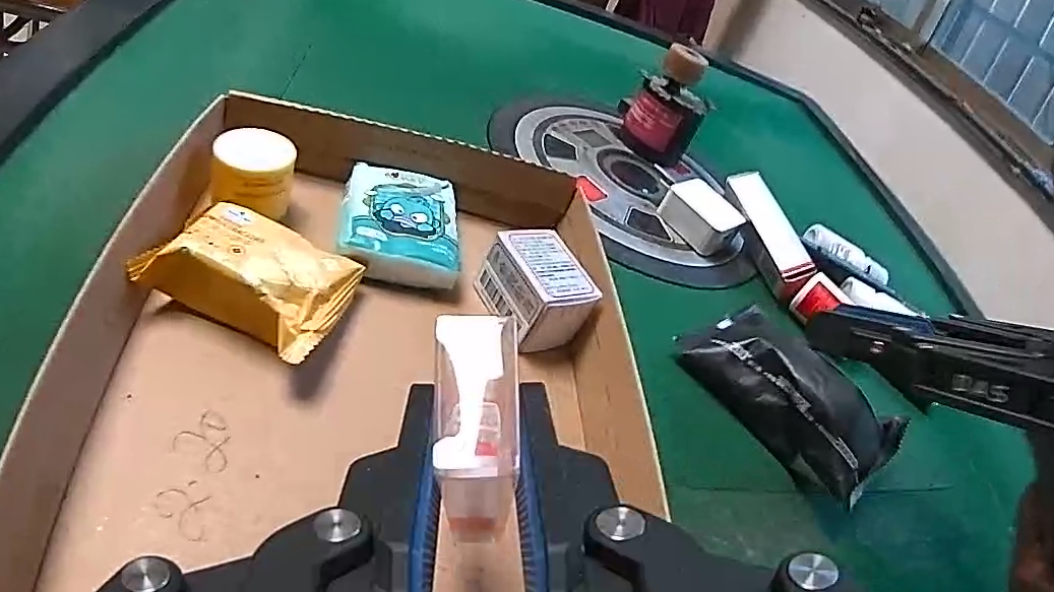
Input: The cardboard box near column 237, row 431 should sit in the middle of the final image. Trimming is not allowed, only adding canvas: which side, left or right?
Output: Left
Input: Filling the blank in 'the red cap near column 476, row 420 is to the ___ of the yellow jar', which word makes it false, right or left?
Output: Left
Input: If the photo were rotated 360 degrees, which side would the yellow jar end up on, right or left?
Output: Left
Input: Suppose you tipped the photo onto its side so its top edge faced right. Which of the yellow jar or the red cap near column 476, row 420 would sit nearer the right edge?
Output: The yellow jar
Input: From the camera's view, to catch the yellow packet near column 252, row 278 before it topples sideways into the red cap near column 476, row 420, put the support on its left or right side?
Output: Right
